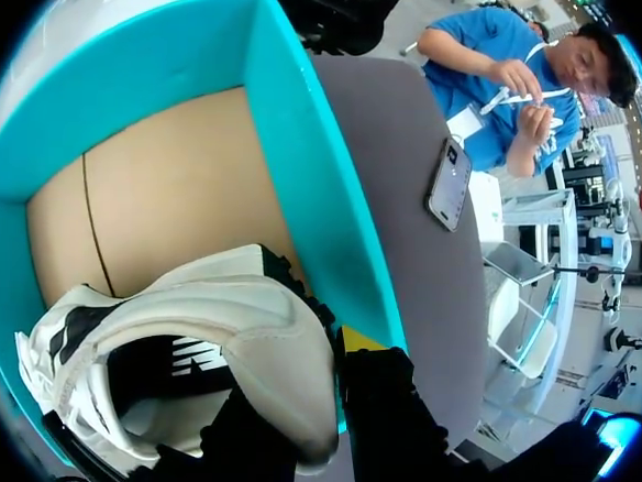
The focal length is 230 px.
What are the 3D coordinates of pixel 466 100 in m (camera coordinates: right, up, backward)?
(0.386, 0.375, -0.442)

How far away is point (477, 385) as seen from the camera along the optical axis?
1.248ft

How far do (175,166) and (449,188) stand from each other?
35.7 centimetres

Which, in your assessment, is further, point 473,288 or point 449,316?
point 473,288

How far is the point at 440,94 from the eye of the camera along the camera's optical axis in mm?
472

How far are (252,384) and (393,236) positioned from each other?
0.250 metres

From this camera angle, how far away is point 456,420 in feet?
1.191

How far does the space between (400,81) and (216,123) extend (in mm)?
286

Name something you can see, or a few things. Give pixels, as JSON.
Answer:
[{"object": "white shoe", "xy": [178, 333]}]

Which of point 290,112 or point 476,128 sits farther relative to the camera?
point 476,128

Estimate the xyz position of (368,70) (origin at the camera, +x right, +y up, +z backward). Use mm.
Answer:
(70, 253, -272)

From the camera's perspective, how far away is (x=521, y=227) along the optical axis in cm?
183.5

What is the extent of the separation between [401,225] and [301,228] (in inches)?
5.89

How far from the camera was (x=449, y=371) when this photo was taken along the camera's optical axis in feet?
1.082

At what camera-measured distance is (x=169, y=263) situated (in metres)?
0.189

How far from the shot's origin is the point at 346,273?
5.58 inches

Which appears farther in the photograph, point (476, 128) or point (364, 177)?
point (476, 128)

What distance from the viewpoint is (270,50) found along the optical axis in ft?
0.371
